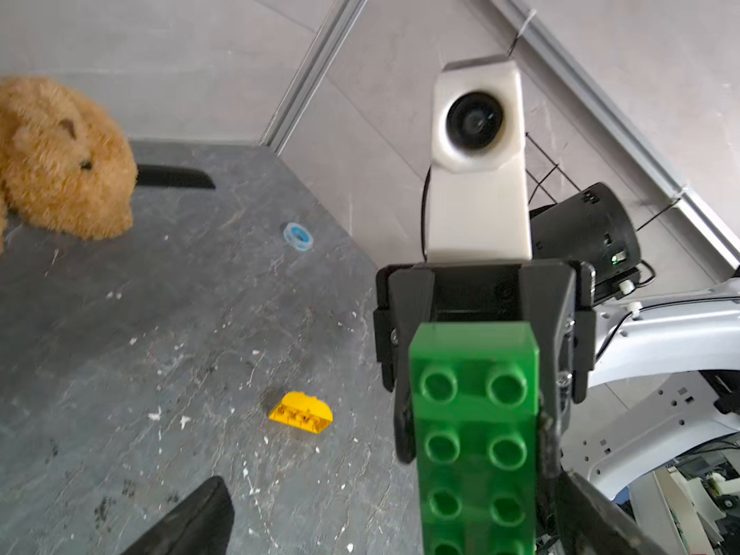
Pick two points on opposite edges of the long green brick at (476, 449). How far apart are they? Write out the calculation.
True span ≈ 3.0 cm
Opposite edges: (416, 449), (535, 449)
Span in the image = 535 − 416 = 119 px
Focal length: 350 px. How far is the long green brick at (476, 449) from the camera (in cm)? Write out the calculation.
Distance from the camera = focal length × true span ÷ span in the image = 350 × 3.0 ÷ 119 = 8.8 cm
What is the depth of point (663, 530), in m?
0.74
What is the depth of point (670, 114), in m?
0.56
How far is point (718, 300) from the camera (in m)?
0.30
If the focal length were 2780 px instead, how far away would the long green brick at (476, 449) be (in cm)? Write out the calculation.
Distance from the camera = focal length × true span ÷ span in the image = 2780 × 3.0 ÷ 119 = 70.1 cm
